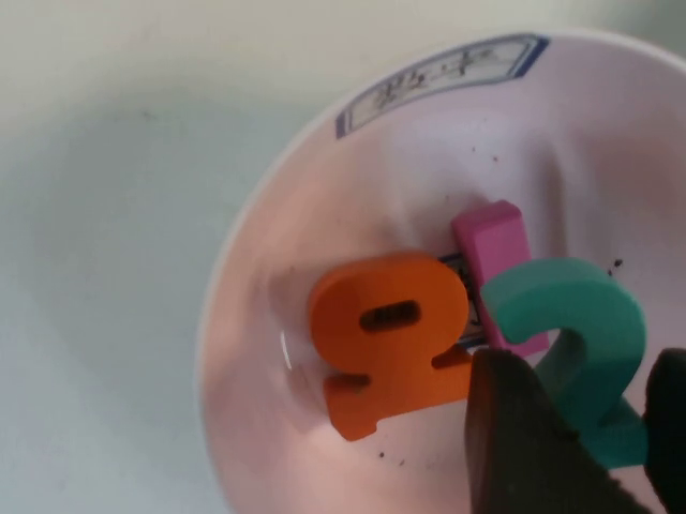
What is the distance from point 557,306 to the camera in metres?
0.11

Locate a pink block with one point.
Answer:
(495, 268)

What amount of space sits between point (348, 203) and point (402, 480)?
0.07 metres

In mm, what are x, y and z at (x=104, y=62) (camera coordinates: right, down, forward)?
(-54, -45, 148)

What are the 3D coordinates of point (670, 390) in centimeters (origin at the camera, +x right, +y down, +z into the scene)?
(5.5, 2.1, 11.0)

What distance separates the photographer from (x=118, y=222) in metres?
0.15

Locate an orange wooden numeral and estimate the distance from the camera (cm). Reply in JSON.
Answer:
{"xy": [386, 336], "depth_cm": 15.2}

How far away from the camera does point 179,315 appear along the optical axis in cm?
16.0

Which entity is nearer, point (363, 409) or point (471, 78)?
point (471, 78)

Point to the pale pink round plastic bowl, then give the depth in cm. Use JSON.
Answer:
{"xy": [322, 192], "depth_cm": 15.4}

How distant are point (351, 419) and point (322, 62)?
0.277 feet

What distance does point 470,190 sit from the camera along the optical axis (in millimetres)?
159

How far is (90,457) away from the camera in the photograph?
0.541 feet

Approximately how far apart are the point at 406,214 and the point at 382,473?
0.225ft

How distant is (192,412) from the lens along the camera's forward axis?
6.54 inches

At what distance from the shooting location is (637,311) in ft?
0.36

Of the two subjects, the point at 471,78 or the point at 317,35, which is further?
the point at 317,35

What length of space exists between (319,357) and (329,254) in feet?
0.09

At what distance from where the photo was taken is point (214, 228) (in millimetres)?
158
